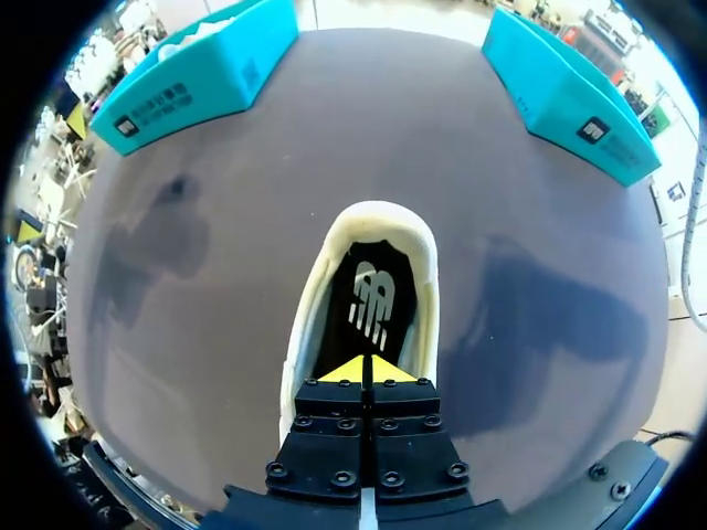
What depth would a depth sensor at the camera report for the spot at (551, 160) in centimetres?
I'd estimate 23 cm.
Does the camera see the spot at (397, 80) from a shorter distance than the spot at (206, 257)?
No.
does the spot at (246, 425) sit closer to the lens than the spot at (340, 146) does
Yes.
how far away is the spot at (397, 80) from the spot at (305, 92)
Report lengths in centimetres.
Roughly 13 cm in a straight line.
